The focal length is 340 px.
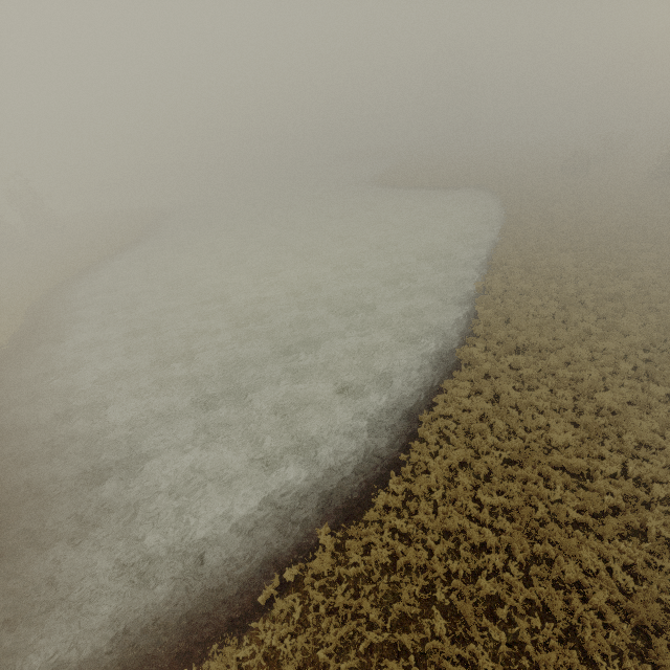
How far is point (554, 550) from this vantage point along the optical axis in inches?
377

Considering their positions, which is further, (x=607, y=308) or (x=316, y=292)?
(x=316, y=292)

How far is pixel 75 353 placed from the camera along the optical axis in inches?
843

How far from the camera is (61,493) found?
13.1 m

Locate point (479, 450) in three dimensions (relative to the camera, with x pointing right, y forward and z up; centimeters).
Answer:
(538, 1242, -429)

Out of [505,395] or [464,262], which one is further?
[464,262]

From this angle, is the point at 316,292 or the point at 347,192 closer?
the point at 316,292

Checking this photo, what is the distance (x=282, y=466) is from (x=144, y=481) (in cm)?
546

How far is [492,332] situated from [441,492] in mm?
9989

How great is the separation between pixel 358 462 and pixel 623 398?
11.0 meters

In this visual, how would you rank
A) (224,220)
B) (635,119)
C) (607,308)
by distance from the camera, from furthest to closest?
(635,119) → (224,220) → (607,308)

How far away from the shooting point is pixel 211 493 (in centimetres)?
1258

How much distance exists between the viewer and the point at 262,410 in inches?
622

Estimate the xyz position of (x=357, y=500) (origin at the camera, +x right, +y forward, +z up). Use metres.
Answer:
(0.78, 11.55, -5.72)

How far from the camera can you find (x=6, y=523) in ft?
40.2

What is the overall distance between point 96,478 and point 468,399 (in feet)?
51.8

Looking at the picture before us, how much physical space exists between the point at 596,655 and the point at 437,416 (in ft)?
25.2

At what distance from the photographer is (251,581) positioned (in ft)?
32.6

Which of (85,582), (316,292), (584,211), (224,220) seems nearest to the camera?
(85,582)

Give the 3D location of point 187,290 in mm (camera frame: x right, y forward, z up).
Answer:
(-12239, 27875, 3702)

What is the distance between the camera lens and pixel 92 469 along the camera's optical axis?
13914 millimetres

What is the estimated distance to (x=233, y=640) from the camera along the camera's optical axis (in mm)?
8836
